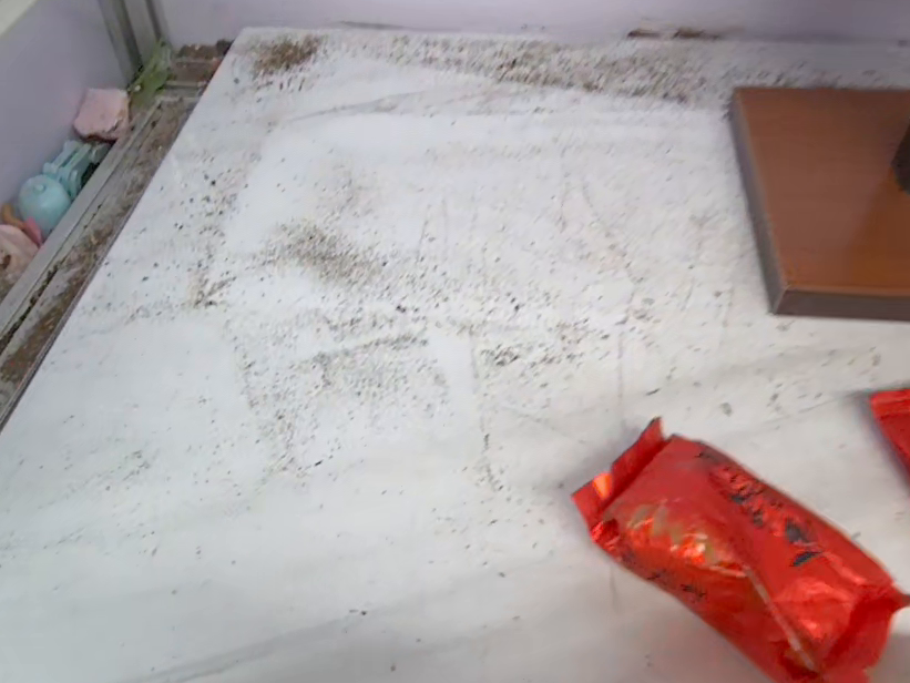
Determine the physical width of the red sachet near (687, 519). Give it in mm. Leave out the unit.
48

